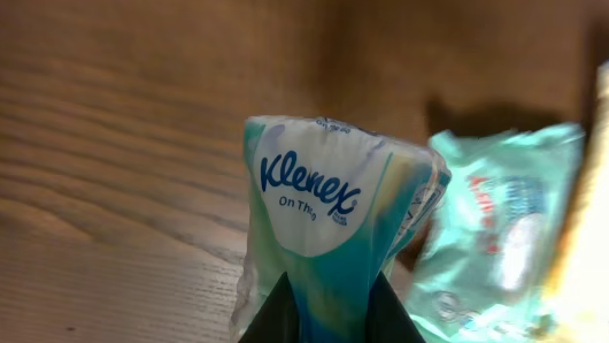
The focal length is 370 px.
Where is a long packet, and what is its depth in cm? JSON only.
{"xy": [348, 184], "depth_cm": 8.1}
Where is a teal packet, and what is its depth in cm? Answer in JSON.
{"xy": [473, 298], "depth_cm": 17.6}
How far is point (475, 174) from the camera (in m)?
0.174
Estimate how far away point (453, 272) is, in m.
0.178
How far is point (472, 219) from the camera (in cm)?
17.3
